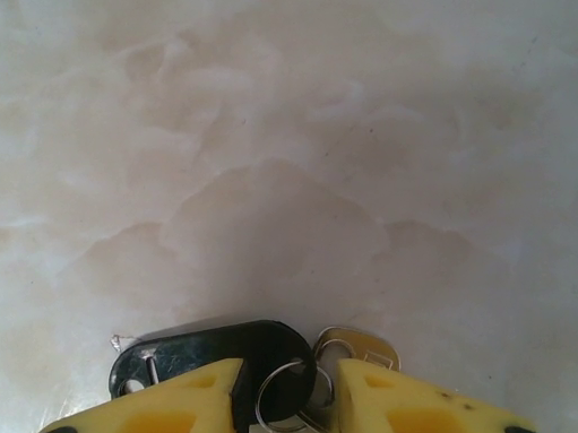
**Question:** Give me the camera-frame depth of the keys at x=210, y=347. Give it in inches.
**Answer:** Somewhere near 3.9in.

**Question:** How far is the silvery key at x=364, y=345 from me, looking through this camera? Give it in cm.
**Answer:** It's roughly 10.0cm from the lens.

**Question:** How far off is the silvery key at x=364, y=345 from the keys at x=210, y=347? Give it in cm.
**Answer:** 3.5cm or so.

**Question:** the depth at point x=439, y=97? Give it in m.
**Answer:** Roughly 0.097m from the viewpoint.

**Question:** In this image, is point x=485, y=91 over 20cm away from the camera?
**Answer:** no

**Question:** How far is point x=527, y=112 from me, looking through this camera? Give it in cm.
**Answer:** 9.6cm or so.

